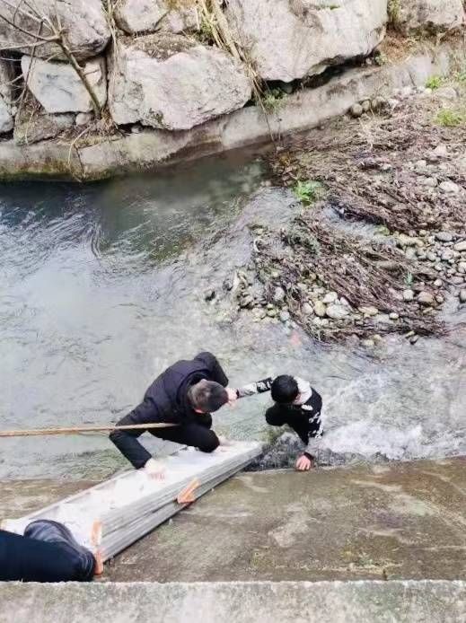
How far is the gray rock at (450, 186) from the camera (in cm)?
673.0
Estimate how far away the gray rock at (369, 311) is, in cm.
571.5
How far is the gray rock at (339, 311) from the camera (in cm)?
576.6
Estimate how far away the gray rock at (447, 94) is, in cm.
828.9
